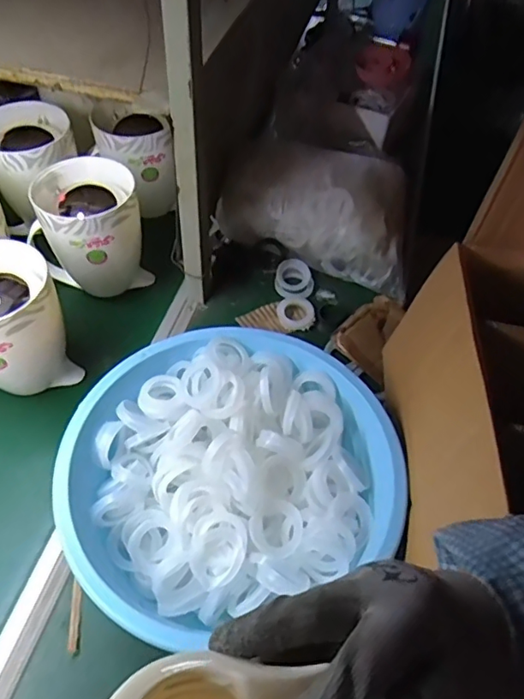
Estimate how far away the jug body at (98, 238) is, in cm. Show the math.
Edges: (92, 156), (93, 296)
Actual size ≈ 22.4 cm
Size in the image = √((93 − 92)² + (296 − 156)²) = 140 px
Focal length ≈ 550 px
Distance from the camera = focal length × actual size ÷ size in the image = 550 × 22.4 ÷ 140 = 88.0 cm
